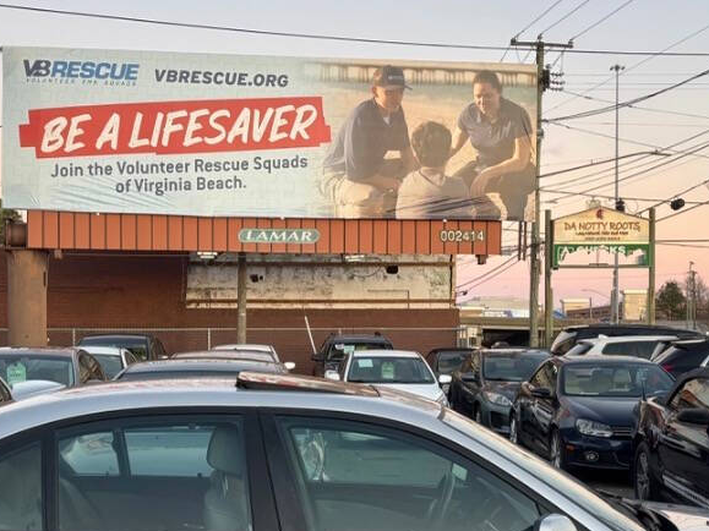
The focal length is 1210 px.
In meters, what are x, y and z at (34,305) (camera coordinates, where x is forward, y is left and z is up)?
(36.28, 9.66, -1.21)

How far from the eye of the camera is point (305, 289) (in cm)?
4154

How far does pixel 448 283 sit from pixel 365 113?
7856mm

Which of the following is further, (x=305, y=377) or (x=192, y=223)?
(x=192, y=223)

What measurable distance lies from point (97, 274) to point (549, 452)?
89.7 ft

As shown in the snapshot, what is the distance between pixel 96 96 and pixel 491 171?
488 inches

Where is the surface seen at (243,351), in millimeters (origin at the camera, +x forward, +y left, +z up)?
(18022, 1674, -1298)

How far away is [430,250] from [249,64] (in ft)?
26.2

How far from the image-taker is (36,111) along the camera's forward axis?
3530cm

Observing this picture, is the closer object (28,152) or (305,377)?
(305,377)

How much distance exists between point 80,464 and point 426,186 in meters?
34.3

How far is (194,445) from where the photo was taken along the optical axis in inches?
157

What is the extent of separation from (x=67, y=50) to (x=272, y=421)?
109ft

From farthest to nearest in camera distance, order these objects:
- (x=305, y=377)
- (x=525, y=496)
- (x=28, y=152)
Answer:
1. (x=28, y=152)
2. (x=305, y=377)
3. (x=525, y=496)

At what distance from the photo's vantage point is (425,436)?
4015mm

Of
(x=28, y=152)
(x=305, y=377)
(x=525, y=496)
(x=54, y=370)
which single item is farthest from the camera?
(x=28, y=152)

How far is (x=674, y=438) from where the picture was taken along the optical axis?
10.3 meters

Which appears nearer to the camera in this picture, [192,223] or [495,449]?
[495,449]

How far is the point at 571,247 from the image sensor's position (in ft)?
143

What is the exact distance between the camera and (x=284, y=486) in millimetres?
3886

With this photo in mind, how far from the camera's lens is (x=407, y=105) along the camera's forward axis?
124ft

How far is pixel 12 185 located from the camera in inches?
1389

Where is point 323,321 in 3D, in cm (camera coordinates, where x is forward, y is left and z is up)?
(4145, 106, -193)
